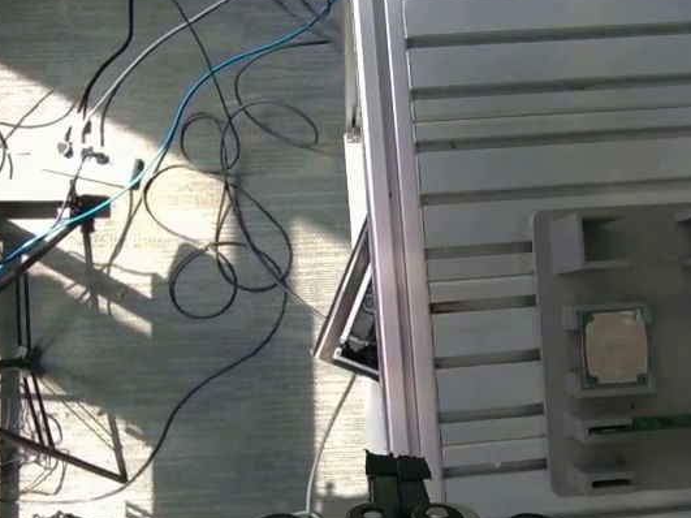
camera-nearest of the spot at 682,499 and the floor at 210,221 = the spot at 682,499
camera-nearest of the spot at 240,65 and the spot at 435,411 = the spot at 435,411
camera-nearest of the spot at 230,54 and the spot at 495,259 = the spot at 495,259
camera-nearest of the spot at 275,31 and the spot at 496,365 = the spot at 496,365
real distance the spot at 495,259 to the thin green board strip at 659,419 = 6.4 in
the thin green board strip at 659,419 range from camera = 13.9 in
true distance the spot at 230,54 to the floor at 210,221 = 16.0 in
